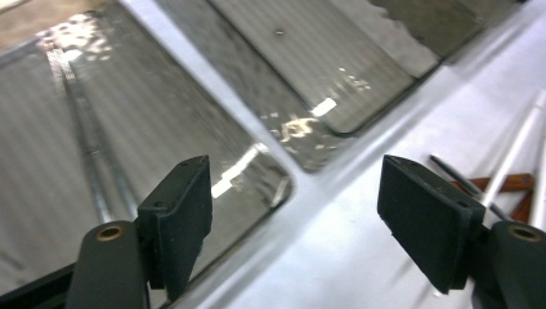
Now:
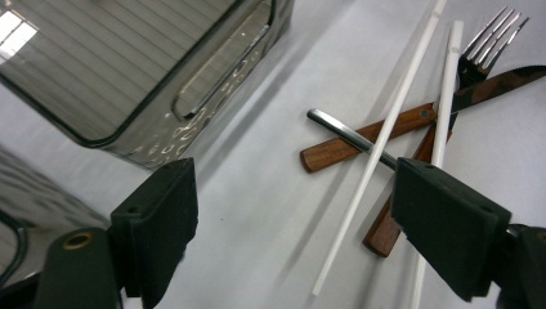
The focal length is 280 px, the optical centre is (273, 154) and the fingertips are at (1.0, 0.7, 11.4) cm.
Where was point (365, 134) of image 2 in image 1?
[475, 184]
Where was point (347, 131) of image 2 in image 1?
[463, 178]
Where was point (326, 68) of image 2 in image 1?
[443, 126]
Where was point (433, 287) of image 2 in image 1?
out of view
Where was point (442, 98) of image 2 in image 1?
[541, 173]
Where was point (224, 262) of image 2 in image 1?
[349, 255]
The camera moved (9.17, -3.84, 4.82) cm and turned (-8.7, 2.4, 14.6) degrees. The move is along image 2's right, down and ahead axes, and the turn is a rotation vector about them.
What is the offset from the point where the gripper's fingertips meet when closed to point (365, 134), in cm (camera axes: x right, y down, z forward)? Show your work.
In image 1: (475, 184)
Lens distortion: small
With the camera's turn undone = (475, 184) rotated by (8.7, -2.4, -14.6) degrees = (455, 92)
Parallax in x = 455 − 365 = 90 px
Pixels from centre = 455 − 273 = 182 px
Depth = (focal length × move right − pixels from centre × move ahead) / parallax = (280 × 9.17 − 182 × 4.82) / 90 = (2567.6 − 877.24) / 90 = 1690.36 / 90 = 18.8 cm
Right of the camera = (x − centre x) × depth / focal length = (365 − 273) × 18.8 / 280 = 6.2 cm
Down from the camera = (y − centre y) × depth / focal length = (134 − 154) × 18.8 / 280 = -1.3 cm
Offset = (right, down, depth) − fingertips = (6.2, -1.3, 18.8) − (1.0, 0.7, 11.4) = (5.2, -2.0, 7.4) cm
Between the fingers? no
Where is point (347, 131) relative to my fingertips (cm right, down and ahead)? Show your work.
In image 1: (463, 178)
Lens distortion: small
With the camera's turn undone = (463, 178) rotated by (8.7, -2.4, -14.6) degrees = (443, 89)
Parallax in x = 443 − 347 = 96 px
Pixels from centre = 443 − 273 = 170 px
Depth = (focal length × move right − pixels from centre × move ahead) / parallax = (280 × 9.17 − 170 × 4.82) / 96 = (2567.6 − 819.4) / 96 = 1748.2 / 96 = 18.2 cm
Right of the camera = (x − centre x) × depth / focal length = (347 − 273) × 18.2 / 280 = 4.8 cm
Down from the camera = (y − centre y) × depth / focal length = (131 − 154) × 18.2 / 280 = -1.5 cm
Offset = (right, down, depth) − fingertips = (4.8, -1.5, 18.2) − (1.0, 0.7, 11.4) = (3.8, -2.2, 6.8) cm
Between the fingers? no
